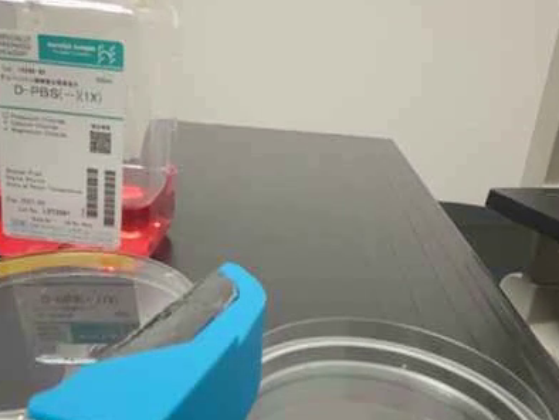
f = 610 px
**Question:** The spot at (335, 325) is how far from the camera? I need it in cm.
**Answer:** ~21.1 cm

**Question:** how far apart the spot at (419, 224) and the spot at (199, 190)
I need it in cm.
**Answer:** ~14.7 cm

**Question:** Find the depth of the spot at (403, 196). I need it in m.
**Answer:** ~0.454 m

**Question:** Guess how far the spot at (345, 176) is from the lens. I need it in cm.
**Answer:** ~49.8 cm

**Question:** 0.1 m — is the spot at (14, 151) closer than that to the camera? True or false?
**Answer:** false

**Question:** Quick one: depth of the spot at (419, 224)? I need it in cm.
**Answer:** ~39.3 cm

